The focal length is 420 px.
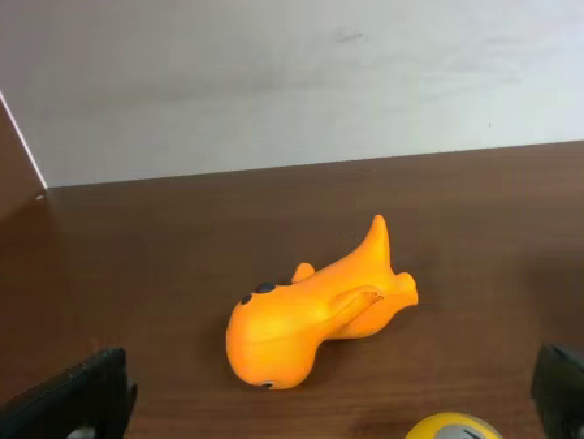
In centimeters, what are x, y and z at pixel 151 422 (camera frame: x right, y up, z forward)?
(-9.4, -13.8, 29.7)

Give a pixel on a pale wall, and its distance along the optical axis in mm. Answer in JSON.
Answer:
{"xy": [336, 60], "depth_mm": 557}

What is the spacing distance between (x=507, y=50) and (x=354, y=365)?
17.60 inches

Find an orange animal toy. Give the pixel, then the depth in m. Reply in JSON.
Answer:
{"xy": [308, 327], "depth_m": 0.275}

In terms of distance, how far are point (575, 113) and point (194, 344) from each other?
552mm

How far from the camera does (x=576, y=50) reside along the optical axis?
1.622ft

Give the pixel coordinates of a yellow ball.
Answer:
(455, 434)

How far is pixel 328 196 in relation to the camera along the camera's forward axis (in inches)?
21.25

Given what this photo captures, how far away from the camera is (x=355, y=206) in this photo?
1.651ft

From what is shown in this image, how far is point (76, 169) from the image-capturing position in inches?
28.36

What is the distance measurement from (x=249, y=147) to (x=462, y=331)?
0.432 meters

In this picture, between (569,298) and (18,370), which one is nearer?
(569,298)

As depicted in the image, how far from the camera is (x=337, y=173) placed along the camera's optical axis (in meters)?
0.590

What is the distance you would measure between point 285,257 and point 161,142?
13.23 inches

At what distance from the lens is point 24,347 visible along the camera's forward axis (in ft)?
1.302

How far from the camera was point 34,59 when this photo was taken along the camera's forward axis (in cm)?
64.1

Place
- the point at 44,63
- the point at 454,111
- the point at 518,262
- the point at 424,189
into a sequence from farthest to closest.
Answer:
the point at 44,63 > the point at 454,111 > the point at 424,189 > the point at 518,262

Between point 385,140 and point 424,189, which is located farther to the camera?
point 385,140

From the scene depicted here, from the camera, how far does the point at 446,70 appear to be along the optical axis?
0.537 metres

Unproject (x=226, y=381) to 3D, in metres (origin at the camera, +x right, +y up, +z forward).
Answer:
(-0.047, -0.118, 0.316)
